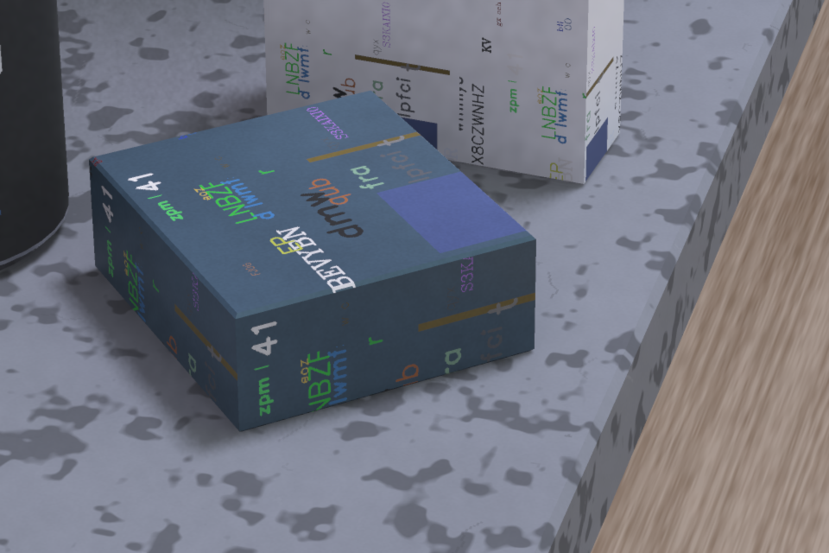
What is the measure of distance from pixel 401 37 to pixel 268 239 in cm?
9.6

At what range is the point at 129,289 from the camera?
0.75m

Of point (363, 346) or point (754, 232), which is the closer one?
point (363, 346)

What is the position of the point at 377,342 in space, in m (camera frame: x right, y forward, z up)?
(-0.008, 0.713, -0.014)

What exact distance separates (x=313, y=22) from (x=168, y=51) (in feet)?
0.23

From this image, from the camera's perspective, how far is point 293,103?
2.682 feet

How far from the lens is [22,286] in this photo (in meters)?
0.76

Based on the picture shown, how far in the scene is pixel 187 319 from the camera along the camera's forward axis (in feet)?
2.36

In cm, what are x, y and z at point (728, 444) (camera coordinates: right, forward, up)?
(19.2, 206.6, -10.3)

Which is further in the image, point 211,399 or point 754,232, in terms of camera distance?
point 754,232

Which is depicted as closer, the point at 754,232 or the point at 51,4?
the point at 51,4

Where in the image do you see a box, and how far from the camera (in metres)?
[312,257], 0.713 metres

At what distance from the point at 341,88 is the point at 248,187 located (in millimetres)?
78

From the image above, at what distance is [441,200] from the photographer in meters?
0.73

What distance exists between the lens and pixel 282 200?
73.4 cm

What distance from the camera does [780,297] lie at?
87.28 inches

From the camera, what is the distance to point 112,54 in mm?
860

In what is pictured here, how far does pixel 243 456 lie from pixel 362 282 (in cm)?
4.4
